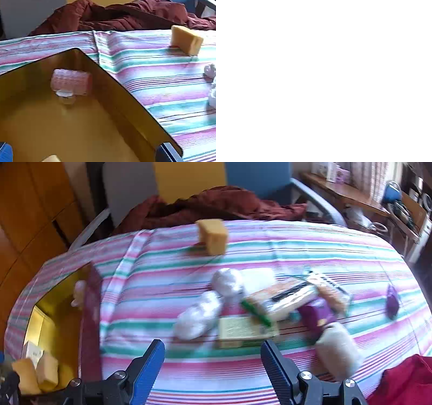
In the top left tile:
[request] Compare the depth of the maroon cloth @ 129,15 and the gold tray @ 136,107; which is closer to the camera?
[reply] The gold tray is nearer.
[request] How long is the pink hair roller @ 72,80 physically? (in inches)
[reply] It comes to about 2.8 inches.
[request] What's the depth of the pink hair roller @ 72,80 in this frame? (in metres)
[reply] Looks like 0.331 metres.
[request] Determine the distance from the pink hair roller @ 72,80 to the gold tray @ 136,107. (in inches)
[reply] Approximately 4.8 inches.
